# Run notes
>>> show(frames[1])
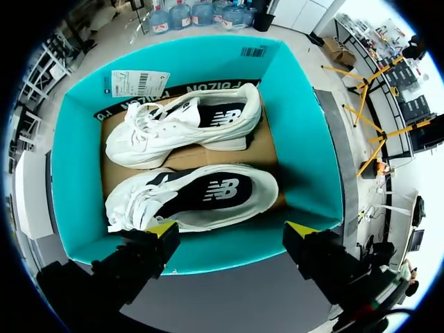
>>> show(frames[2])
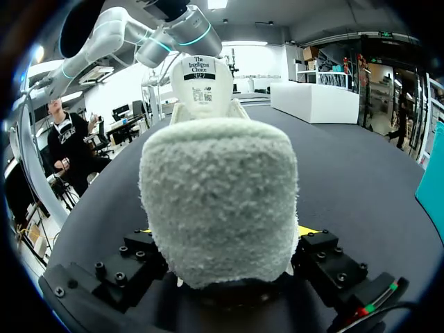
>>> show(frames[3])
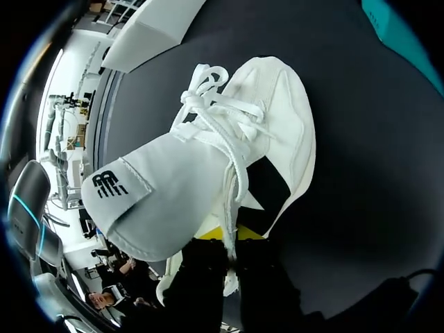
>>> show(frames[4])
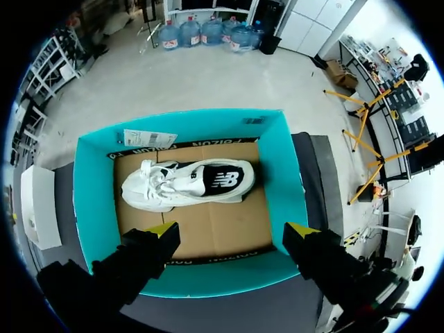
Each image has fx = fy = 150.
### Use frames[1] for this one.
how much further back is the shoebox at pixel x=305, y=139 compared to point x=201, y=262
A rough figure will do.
About 0.07 metres

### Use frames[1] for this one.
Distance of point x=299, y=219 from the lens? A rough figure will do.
About 0.19 metres

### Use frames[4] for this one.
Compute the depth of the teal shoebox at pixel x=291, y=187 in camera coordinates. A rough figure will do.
About 0.23 metres

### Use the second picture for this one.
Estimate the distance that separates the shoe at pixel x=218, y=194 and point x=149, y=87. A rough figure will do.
About 2.14 metres

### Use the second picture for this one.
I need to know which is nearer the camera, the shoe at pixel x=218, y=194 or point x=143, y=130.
The shoe at pixel x=218, y=194

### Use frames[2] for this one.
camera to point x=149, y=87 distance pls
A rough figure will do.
About 1.49 metres

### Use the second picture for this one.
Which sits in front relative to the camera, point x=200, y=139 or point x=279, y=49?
Point x=200, y=139

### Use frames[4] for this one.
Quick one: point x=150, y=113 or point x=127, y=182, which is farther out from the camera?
Point x=150, y=113

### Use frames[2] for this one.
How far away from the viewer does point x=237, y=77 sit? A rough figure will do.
About 3.37 metres

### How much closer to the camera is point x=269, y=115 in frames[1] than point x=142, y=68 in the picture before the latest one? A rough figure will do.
0.05 metres

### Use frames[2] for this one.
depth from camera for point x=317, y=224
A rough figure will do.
About 0.13 metres

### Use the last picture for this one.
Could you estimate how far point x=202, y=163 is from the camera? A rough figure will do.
About 0.25 metres

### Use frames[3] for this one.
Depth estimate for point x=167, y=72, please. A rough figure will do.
About 0.26 metres

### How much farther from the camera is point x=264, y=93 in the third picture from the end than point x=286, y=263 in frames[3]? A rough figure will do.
3.26 metres

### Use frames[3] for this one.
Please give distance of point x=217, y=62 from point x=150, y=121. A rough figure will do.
About 0.20 metres

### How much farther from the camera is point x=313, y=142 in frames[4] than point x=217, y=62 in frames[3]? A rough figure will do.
0.23 metres

